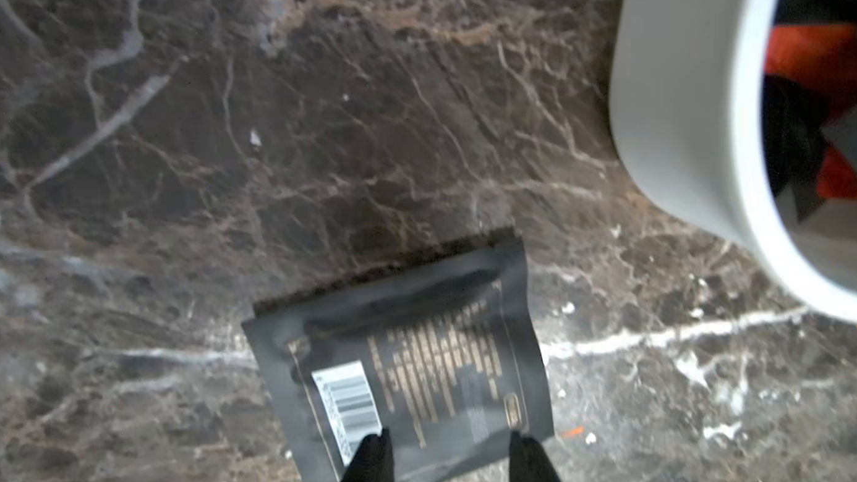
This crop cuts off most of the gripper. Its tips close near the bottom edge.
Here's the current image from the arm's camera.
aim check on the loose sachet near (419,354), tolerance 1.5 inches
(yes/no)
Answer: Yes.
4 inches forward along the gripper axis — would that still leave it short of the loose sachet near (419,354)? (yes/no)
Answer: No.
